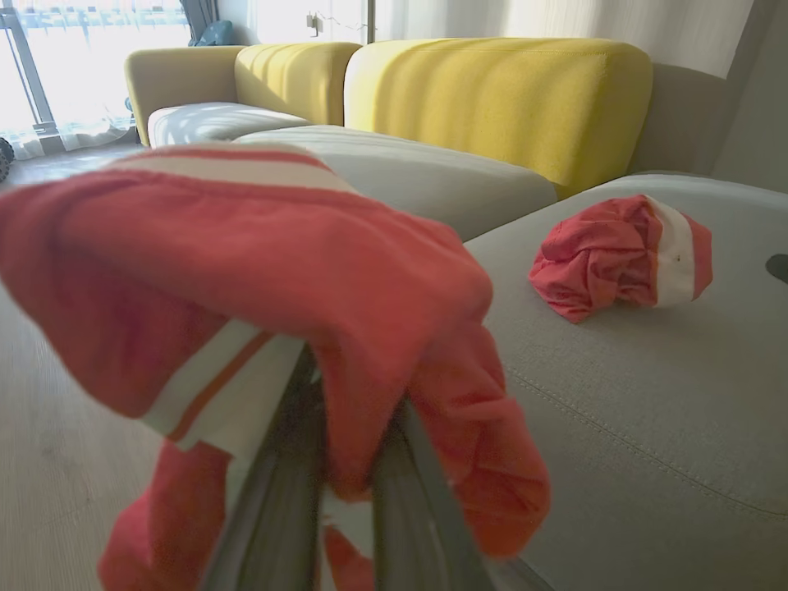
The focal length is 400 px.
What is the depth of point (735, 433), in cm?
34.6
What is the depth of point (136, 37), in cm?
298.4
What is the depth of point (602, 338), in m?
0.446
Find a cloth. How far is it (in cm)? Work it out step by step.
Pixel: (626, 253)
Opposite edges: (609, 199), (628, 301)
Size in the image = √((628 - 609)² + (301 - 199)²) = 104 px
Actual size ≈ 12.0 cm
Distance from the camera = focal length · actual size / size in the image = 400 · 12.0 / 104 = 46.2 cm
